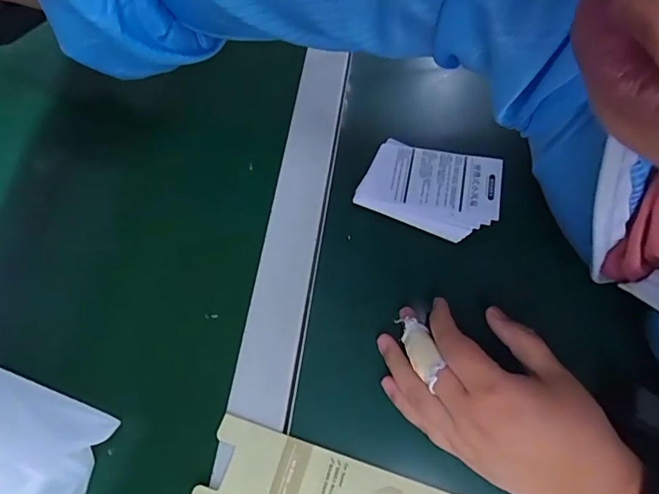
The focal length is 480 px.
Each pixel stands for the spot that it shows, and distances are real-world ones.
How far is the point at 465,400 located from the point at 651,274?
11.7 cm

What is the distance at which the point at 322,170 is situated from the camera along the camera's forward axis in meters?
0.381

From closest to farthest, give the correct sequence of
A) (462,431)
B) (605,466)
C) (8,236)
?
(605,466) < (462,431) < (8,236)

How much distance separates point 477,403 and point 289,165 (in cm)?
23.0

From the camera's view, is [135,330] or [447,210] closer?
[447,210]

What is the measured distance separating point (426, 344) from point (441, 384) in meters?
0.028

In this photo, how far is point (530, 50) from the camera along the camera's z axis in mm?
196

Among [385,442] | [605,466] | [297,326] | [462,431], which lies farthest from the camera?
[297,326]

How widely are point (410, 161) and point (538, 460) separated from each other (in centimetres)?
21.8

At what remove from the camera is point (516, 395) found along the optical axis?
0.257 meters

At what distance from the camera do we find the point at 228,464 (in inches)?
11.74

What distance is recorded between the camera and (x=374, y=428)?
308 mm

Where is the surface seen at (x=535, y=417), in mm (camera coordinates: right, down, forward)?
(109, 90, 252)

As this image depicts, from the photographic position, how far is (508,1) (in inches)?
7.18

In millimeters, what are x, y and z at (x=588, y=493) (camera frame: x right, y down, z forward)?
(131, 125, 241)

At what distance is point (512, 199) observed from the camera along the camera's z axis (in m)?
0.369

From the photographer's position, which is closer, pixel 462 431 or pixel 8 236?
pixel 462 431

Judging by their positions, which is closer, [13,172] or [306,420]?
[306,420]

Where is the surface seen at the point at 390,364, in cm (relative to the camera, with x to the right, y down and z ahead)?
(3.9, 7.6, 31.0)

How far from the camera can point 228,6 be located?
0.837 feet

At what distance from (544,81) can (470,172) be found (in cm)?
15.3

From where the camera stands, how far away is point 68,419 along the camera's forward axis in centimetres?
29.1

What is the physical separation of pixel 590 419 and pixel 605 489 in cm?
3.3
